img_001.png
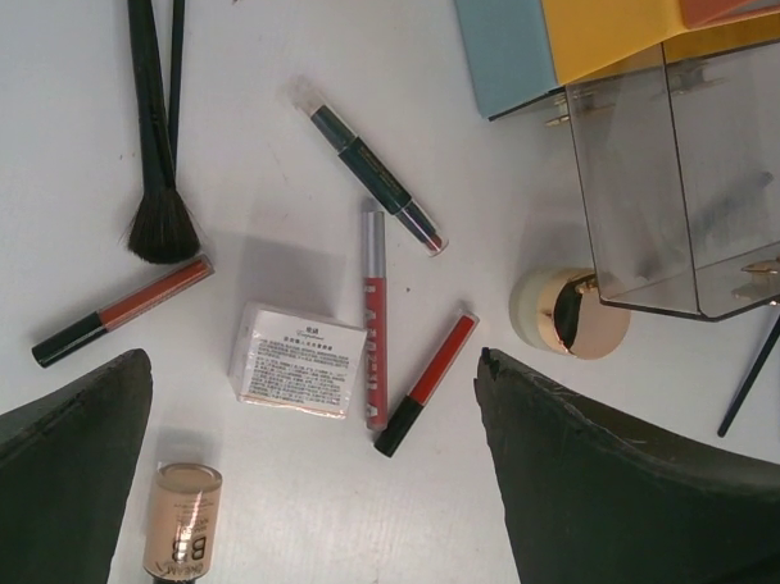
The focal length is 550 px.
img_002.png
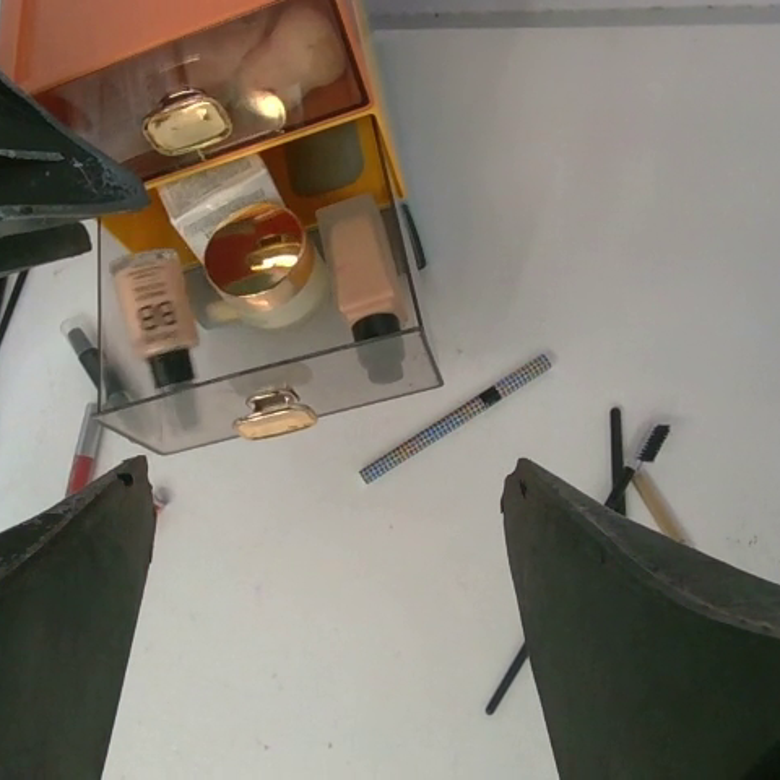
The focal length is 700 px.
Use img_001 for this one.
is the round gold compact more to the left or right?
right

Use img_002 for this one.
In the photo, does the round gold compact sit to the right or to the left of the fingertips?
left

